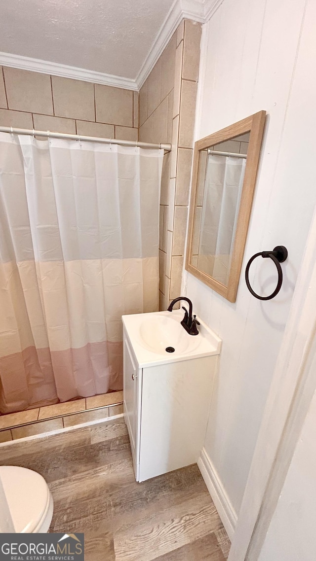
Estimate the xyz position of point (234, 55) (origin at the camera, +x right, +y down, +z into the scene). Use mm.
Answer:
(293, -865, 926)

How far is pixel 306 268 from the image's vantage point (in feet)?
1.76

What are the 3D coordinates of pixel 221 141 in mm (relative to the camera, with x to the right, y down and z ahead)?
(270, -590, 1021)

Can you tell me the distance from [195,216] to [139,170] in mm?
405

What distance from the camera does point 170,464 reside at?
4.33 feet

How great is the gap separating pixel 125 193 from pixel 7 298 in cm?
90

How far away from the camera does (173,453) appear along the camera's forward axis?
1.30 m

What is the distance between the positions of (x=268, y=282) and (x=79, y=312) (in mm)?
1125

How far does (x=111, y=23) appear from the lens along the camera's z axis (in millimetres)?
1196

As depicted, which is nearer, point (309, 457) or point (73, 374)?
point (309, 457)

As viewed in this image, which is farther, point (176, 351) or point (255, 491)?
point (176, 351)

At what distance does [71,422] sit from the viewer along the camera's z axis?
1.58 meters

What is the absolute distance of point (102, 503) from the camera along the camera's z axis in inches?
47.4

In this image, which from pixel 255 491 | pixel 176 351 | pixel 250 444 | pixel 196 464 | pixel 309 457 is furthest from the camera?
pixel 196 464

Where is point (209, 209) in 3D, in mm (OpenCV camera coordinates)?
(254, -354, 1199)

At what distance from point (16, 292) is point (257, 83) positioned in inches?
59.1

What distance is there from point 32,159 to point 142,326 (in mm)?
1009

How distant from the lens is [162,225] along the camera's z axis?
1.58 meters

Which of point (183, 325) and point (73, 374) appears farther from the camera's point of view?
point (73, 374)

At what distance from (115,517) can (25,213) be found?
1.58 metres

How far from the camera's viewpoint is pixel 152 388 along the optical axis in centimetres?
109

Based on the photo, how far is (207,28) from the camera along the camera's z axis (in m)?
1.11

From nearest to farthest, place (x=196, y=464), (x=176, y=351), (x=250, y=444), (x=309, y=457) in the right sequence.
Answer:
(x=309, y=457) < (x=250, y=444) < (x=176, y=351) < (x=196, y=464)
